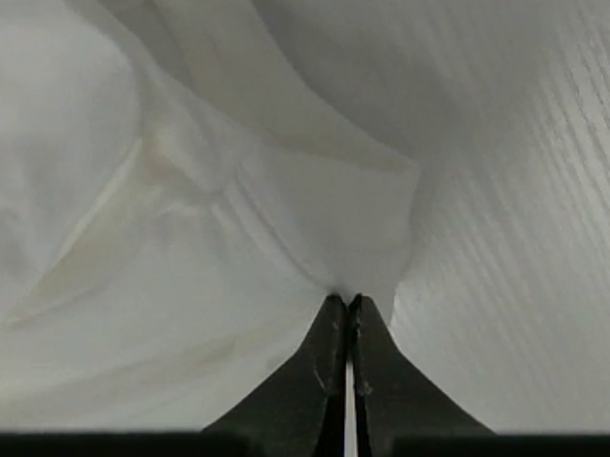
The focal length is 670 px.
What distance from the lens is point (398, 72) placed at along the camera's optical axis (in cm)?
17.5

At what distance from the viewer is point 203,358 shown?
21.3 cm

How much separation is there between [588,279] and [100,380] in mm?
157

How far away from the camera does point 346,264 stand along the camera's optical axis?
18.4cm

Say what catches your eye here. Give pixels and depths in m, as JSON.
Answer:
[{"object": "collar", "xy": [197, 19], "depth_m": 0.174}]

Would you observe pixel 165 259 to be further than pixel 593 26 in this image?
Yes

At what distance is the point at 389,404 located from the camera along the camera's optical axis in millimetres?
87

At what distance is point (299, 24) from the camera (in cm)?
17.7

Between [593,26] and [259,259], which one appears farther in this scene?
[259,259]

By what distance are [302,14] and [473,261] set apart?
0.274 feet

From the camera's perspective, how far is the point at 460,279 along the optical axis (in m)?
0.20

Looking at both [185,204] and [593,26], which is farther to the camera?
[185,204]

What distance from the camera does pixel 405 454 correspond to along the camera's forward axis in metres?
0.04

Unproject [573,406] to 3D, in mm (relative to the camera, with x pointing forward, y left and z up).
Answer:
(202, -83, -55)

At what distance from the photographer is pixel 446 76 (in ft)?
0.56

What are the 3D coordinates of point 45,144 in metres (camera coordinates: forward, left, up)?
(0.190, 0.071, 0.023)

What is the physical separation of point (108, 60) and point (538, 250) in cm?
12.6
